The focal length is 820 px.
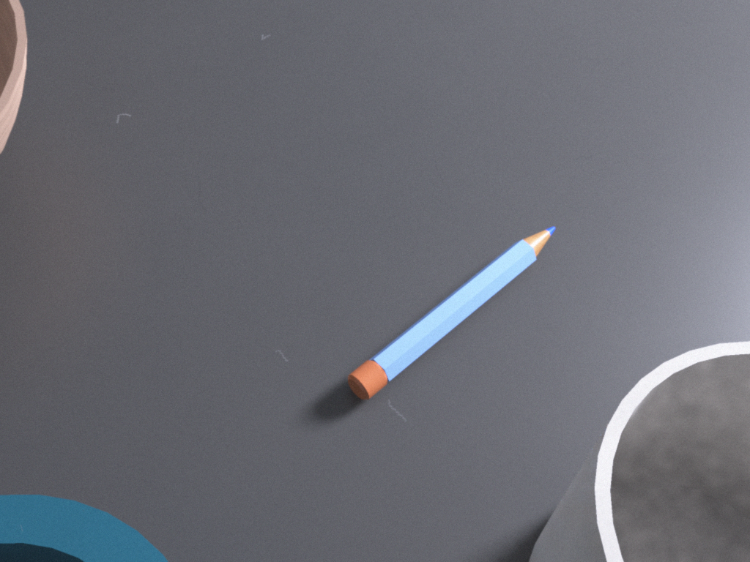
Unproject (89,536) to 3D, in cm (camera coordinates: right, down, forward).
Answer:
(-6.4, 5.8, 18.5)

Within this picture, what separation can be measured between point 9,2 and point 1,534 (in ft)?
0.608

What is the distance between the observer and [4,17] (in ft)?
0.958

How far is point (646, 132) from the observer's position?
1.081 ft

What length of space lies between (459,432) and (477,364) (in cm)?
2.5

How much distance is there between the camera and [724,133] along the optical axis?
33.0 cm

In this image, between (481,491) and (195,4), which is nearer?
(481,491)

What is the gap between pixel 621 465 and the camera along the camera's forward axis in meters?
0.225

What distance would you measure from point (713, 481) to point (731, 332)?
0.209 feet

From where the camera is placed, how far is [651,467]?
23.2 centimetres

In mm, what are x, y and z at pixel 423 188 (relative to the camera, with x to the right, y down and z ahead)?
(18, -35, 310)

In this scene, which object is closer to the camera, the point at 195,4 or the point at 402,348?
the point at 402,348

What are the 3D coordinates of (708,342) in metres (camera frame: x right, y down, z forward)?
(0.112, 0.021, 0.274)

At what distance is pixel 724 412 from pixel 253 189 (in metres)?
0.182

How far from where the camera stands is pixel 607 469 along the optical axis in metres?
0.163

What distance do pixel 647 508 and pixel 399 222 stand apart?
0.129 meters

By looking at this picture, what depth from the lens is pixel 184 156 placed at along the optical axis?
0.316 metres

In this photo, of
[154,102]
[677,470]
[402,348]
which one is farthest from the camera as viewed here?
[154,102]

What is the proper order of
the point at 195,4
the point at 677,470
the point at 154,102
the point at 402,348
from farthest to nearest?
the point at 195,4 > the point at 154,102 > the point at 402,348 > the point at 677,470

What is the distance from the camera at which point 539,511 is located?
240mm

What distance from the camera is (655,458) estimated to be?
22.7 centimetres

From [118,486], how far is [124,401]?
2.8 cm
